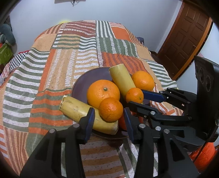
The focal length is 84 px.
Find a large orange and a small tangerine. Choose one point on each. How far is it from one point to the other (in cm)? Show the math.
Large orange: pixel (103, 91), depth ≈ 15.0 cm
Small tangerine: pixel (110, 109), depth ≈ 11.2 cm
Difference in the image plane ≈ 2.6 cm
Depth difference = 15.0 - 11.2 = 3.8 cm
Distance = √(difference in the image plane² + depth difference²) = √(2.6² + 3.8²) = 4.6 cm
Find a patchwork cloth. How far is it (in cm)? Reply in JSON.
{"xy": [54, 68], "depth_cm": 22.1}
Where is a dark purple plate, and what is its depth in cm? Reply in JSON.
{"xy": [87, 76], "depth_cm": 21.4}
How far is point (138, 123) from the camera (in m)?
0.083
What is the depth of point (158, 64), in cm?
37.6
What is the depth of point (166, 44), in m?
1.519
